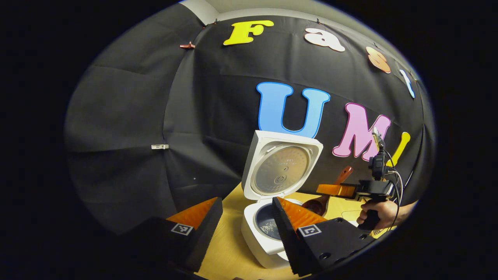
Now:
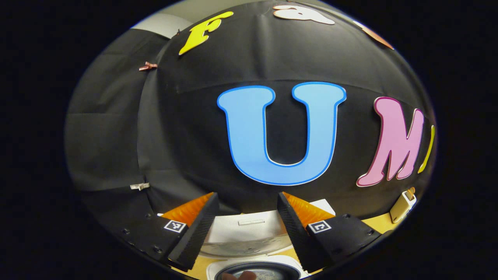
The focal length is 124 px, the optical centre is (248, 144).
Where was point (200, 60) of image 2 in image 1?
[245, 55]
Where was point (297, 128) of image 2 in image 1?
[301, 111]
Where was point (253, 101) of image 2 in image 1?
[280, 91]
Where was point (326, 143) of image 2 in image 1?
[315, 122]
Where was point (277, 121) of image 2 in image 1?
[291, 106]
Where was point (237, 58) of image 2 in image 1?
[274, 63]
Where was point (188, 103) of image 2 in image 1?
[228, 82]
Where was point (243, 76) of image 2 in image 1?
[276, 76]
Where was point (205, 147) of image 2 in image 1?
[236, 115]
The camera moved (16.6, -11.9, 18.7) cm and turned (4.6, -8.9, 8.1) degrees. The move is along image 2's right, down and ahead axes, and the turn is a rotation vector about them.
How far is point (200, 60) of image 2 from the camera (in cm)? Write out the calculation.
In image 1: (245, 55)
Lens distortion: too large to triangulate
Depth by eye: about 32.9 cm
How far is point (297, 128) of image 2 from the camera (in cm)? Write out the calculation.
In image 1: (301, 111)
Lens distortion: too large to triangulate
Depth by eye: about 28.5 cm
